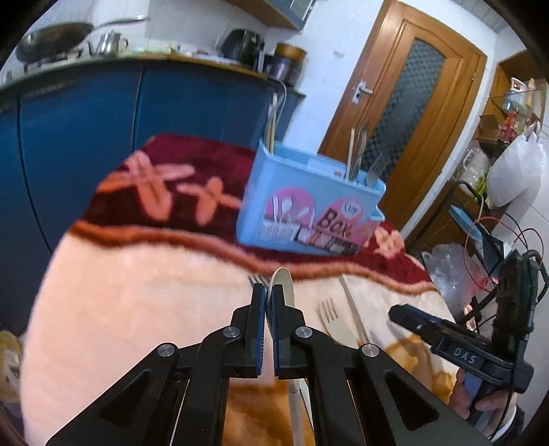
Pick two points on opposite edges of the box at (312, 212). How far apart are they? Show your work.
Actual size ≈ 12.8 cm
Edge pixels: (301, 253), (327, 157)
Size in the image = √((327 − 301)² + (253 − 157)²) = 99 px
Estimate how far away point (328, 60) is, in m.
1.098
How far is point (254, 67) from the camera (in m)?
0.919
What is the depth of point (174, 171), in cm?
30.3
